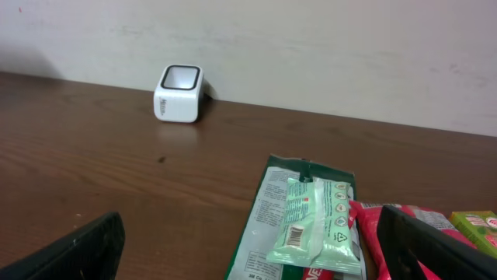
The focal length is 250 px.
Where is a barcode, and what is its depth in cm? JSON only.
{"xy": [293, 240], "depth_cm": 25.5}
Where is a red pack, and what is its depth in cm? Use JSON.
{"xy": [368, 210], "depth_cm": 30.5}
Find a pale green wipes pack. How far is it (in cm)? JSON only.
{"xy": [313, 245], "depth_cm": 24.5}
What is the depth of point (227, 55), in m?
0.579
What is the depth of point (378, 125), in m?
0.572
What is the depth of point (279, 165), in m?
0.407
